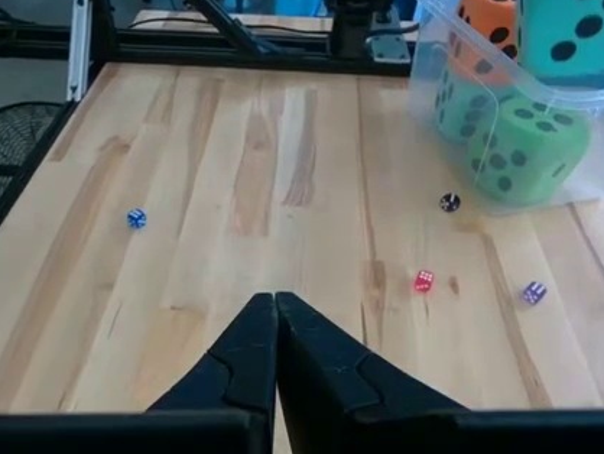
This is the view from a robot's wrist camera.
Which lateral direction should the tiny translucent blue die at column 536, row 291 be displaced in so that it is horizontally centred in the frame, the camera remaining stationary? left
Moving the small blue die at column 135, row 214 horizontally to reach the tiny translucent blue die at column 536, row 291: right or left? right
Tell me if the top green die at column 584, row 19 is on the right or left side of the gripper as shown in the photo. right
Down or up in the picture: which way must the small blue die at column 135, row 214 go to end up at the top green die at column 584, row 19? up
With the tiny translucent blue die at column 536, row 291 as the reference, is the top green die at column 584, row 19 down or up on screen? up
